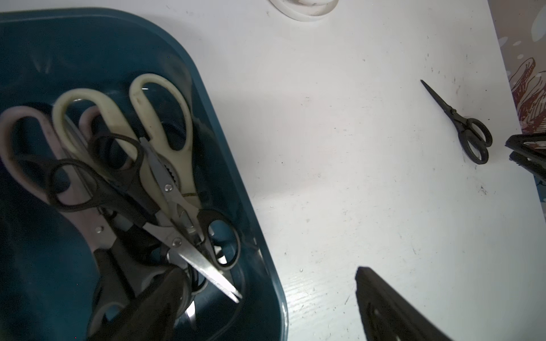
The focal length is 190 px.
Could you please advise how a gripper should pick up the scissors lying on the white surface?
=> Please keep the blades closed and grip the scissors gently near the handles, with the tips pointing away from anyone nearby.
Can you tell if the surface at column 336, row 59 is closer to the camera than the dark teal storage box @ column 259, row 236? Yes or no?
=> no
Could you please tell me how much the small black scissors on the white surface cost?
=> I'm sorry, but the price can't be determined from the photo.
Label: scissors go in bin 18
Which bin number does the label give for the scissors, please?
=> Bin 18.
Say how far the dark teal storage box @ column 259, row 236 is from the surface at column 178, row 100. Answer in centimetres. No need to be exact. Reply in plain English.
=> ~13 cm
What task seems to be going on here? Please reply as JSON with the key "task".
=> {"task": "collecting scissors into a bin"}
